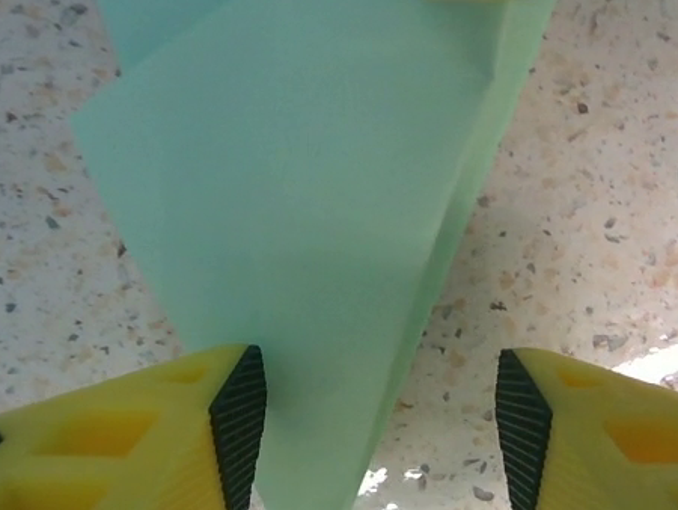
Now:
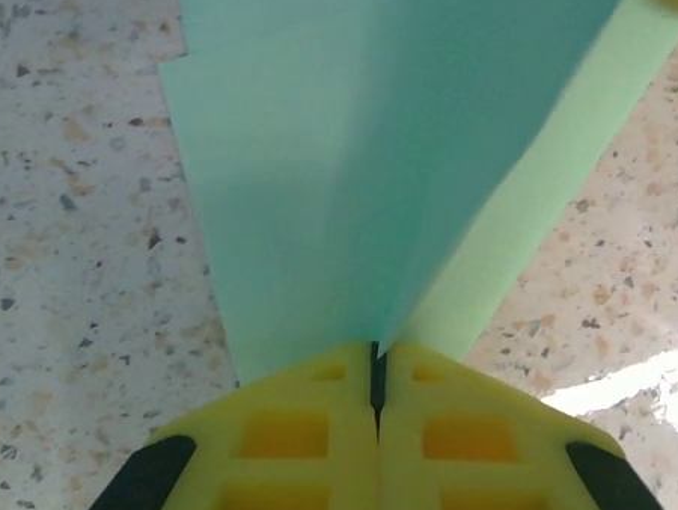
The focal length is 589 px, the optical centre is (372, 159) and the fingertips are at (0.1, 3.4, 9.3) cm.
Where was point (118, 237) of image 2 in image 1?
[93, 249]
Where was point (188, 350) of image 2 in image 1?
[154, 340]
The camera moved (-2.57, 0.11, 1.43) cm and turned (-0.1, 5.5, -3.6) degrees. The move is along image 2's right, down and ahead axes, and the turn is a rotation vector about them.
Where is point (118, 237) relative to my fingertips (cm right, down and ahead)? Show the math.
Match in image 1: (93, 249)
Lens distortion: small
Without the rotation = (93, 249) rotated by (0.1, -5.5, 3.6) degrees = (15, 232)
Disparity in x = 15 - 118 = -103 px
Pixels from centre = 15 - 372 = -357 px
Depth = (focal length * move right - pixels from centre * move ahead) / disparity = (589 * (-2.57) - (-357) * 1.43) / (-103) = (-1513.73 - (-510.51)) / (-103) = -1003.22 / (-103) = 9.7 cm
Right of the camera = (x - centre x) * depth / focal length = (118 - 372) * 9.7 / 589 = -4.2 cm
Down from the camera = (y - centre y) * depth / focal length = (237 - 159) * 9.7 / 589 = 1.3 cm
From the fingertips = (right, down, depth) - fingertips = (-4.2, 1.3, 9.7) - (0.1, 3.4, 9.3) = (-4.3, -2.1, 0.4) cm
Between the fingers? maybe
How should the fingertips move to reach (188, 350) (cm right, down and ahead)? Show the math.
Match in image 1: (154, 340)
Lens distortion: small
Without the rotation = (154, 340) rotated by (0.1, -5.5, 3.6) degrees = (76, 330)
Disparity in x = 76 - 188 = -112 px
Pixels from centre = 76 - 372 = -296 px
Depth = (focal length * move right - pixels from centre * move ahead) / disparity = (589 * (-2.57) - (-296) * 1.43) / (-112) = (-1513.73 - (-423.28)) / (-112) = -1090.45 / (-112) = 9.7 cm
Right of the camera = (x - centre x) * depth / focal length = (188 - 372) * 9.7 / 589 = -3.0 cm
Down from the camera = (y - centre y) * depth / focal length = (350 - 159) * 9.7 / 589 = 3.1 cm
From the fingertips = (right, down, depth) - fingertips = (-3.0, 3.1, 9.7) - (0.1, 3.4, 9.3) = (-3.1, -0.3, 0.4) cm
Between the fingers? maybe
